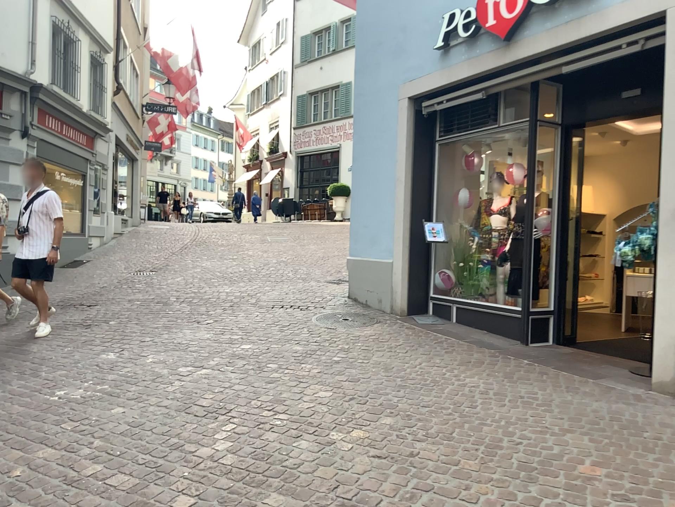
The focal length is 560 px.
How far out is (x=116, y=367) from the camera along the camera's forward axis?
4.74m

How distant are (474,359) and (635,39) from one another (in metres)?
2.78

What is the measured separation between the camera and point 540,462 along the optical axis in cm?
280

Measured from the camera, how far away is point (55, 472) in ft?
9.36

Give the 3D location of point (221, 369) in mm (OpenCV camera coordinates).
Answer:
(-896, 939, 4547)

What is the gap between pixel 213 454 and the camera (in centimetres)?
300

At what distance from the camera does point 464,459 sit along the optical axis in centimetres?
285

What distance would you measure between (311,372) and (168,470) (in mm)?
1729

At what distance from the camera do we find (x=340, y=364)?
15.2 ft

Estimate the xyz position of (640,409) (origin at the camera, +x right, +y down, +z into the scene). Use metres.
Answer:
(1.95, 0.98, 3.55)

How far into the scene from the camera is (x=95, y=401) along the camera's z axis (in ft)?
12.8

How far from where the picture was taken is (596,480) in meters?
2.59

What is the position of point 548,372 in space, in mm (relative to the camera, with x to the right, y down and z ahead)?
(1716, 939, 4445)

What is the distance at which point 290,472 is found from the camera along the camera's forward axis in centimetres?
276
